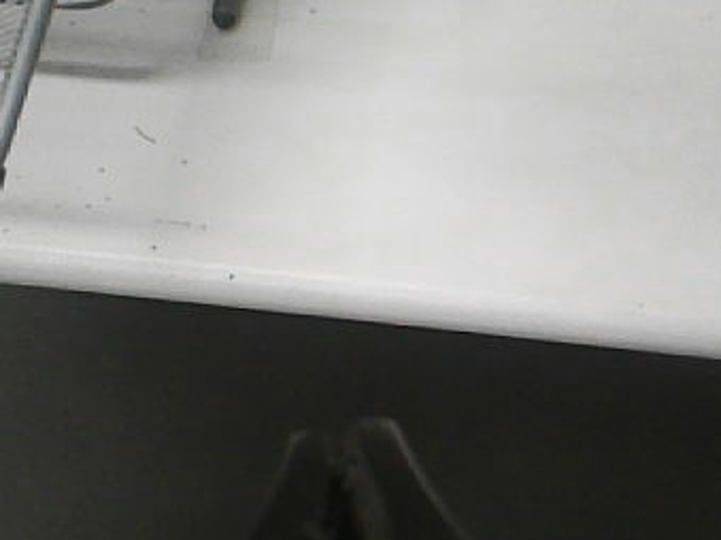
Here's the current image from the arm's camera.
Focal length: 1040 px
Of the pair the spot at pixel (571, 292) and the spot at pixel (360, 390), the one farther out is the spot at pixel (360, 390).
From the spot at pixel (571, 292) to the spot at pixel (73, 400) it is 35.5 inches.
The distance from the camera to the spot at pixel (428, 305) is 15.0 inches.
